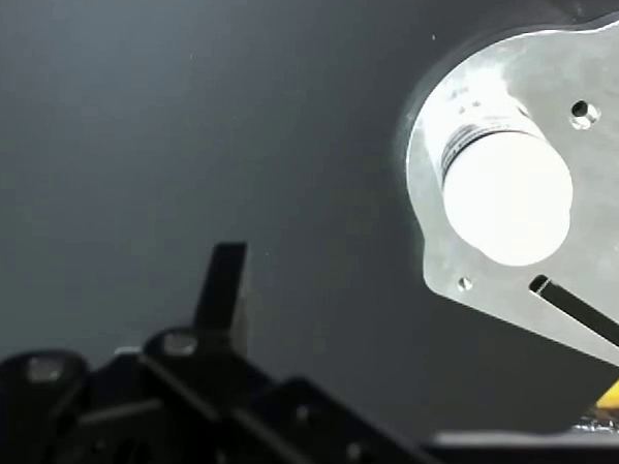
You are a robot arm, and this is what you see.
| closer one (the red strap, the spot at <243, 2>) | No red strap in view |
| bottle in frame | YES |
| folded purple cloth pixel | Folded purple cloth not visible |
